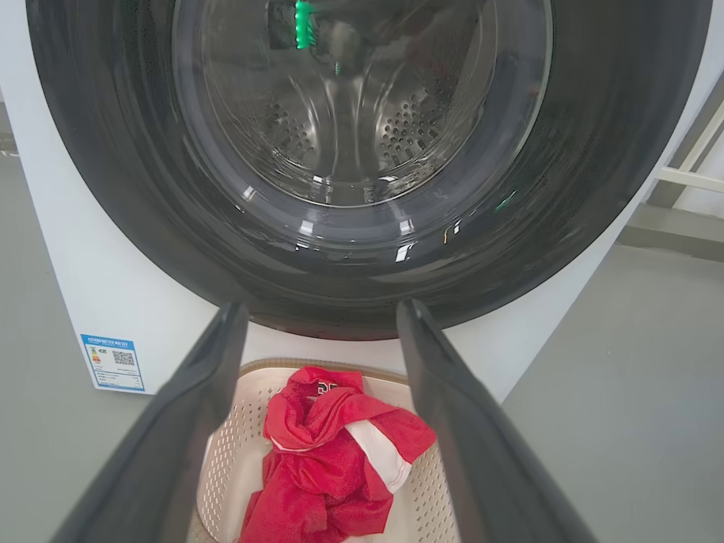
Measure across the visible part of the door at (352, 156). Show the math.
Actual size ≈ 47.6 cm
Endpoints: (71, 156), (657, 156)
Apparent size = 657 − 71 = 586 px
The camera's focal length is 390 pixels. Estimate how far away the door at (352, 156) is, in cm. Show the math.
Depth = focal length × actual size ÷ apparent size = 390 × 47.6 ÷ 586 = 31.7 cm
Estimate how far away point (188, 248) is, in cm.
37.1
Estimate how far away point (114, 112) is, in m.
0.310
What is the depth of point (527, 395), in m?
0.670
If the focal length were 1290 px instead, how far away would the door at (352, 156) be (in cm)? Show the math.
Depth = focal length × actual size ÷ apparent size = 1290 × 47.6 ÷ 586 = 104.8 cm
